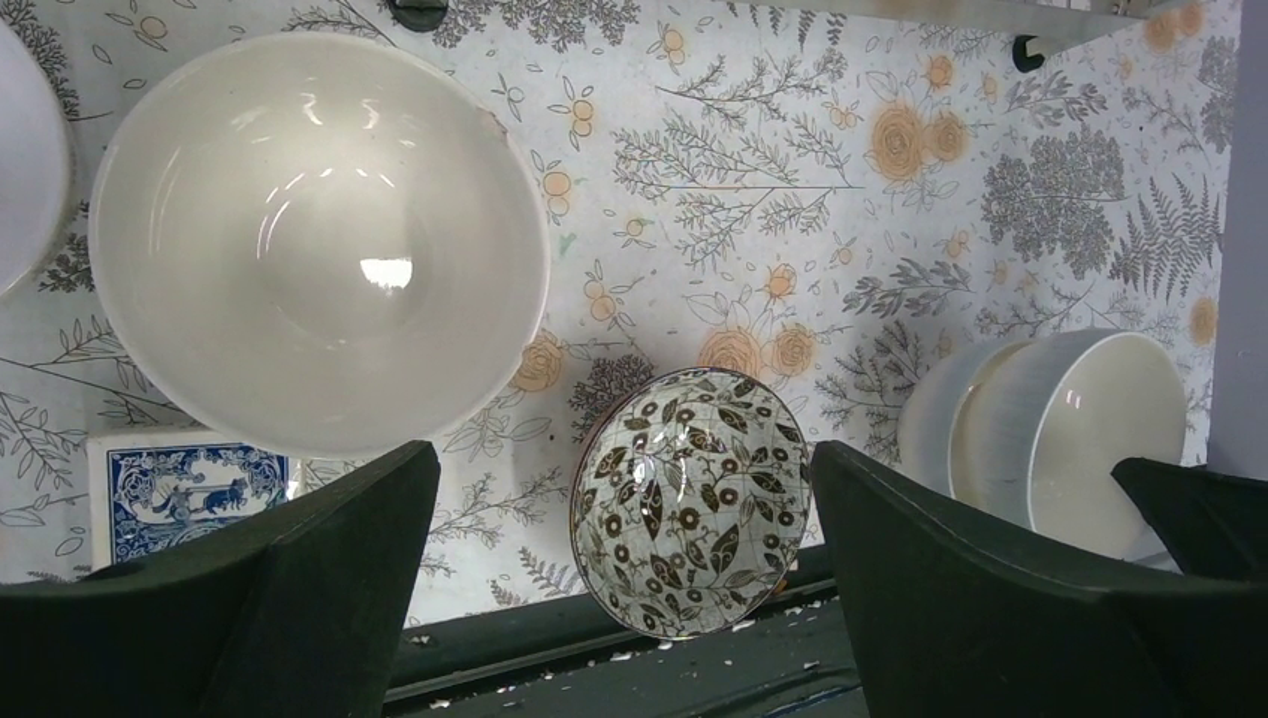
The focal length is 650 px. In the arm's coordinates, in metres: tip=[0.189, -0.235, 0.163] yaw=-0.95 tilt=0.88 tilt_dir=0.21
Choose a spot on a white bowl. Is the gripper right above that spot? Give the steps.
White bowl: pixel (319, 247)
Spot straight below the gripper: (482, 382)
Error right in the image ≈ -0.063 m
Error up in the image ≈ 0.054 m
Image right, in the arm's axes = (cos(yaw), sin(yaw)) = (cos(-0.95), sin(-0.95)) = (0.582, -0.813)
Image up, in the arm's axes = (-sin(yaw), cos(yaw)) = (0.813, 0.582)
Move = error right · image right + error up · image up = -0.063 · (0.582, -0.813) + 0.054 · (0.813, 0.582) = (0.007, 0.083) m
New position = tip + move = (0.189, -0.235) + (0.007, 0.083) = (0.196, -0.152) m
Distance to move = √(0.007² + 0.083²) = 0.083 m
Lined up (within 0.02 m)? 0.083 ≥ 0.02, so no
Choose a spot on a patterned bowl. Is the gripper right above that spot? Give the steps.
Patterned bowl: pixel (693, 479)
Spot straight below the gripper: (482, 382)
Error right in the image ≈ 0.102 m
Error up in the image ≈ -0.053 m
Image right, in the arm's axes = (cos(yaw), sin(yaw)) = (cos(-0.95), sin(-0.95)) = (0.582, -0.813)
Image up, in the arm's axes = (-sin(yaw), cos(yaw)) = (0.813, 0.582)
Move = error right · image right + error up · image up = 0.102 · (0.582, -0.813) + (-0.053) · (0.813, 0.582) = (0.016, -0.114) m
New position = tip + move = (0.189, -0.235) + (0.016, -0.114) = (0.205, -0.349) m
Distance to move = √(0.016² + (-0.114)²) = 0.115 m
Lined up (within 0.02 m)? 0.115 ≥ 0.02, so no
